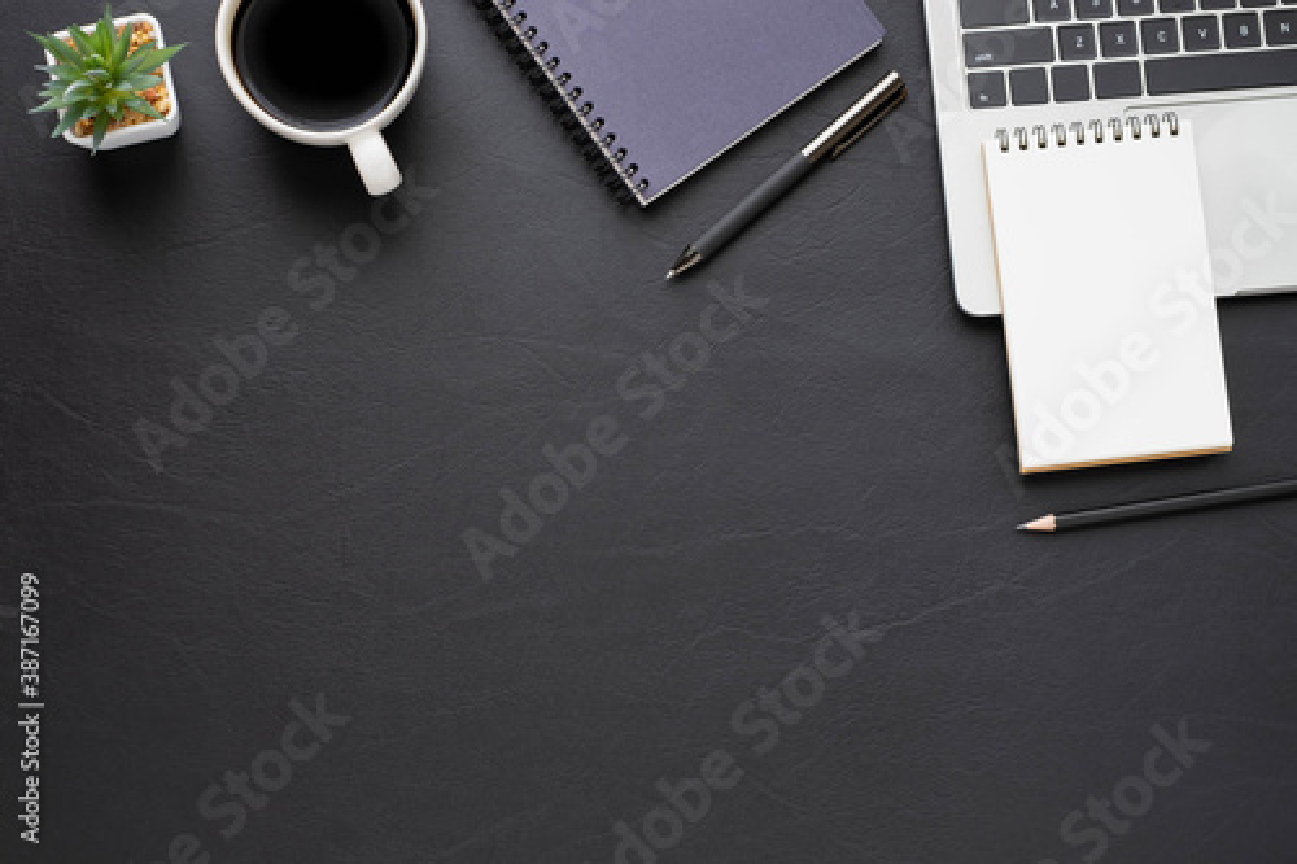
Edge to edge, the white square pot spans 5.9 centimeters.
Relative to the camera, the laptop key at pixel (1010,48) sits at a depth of 89.0 centimeters.
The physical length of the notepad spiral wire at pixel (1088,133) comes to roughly 8.1 centimeters.
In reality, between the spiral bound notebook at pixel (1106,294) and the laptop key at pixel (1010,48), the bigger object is the spiral bound notebook.
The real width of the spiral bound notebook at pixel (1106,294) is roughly 9.1 centimeters.
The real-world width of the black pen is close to 1.0 centimeters.
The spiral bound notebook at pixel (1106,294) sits 88.2 centimeters from the camera.
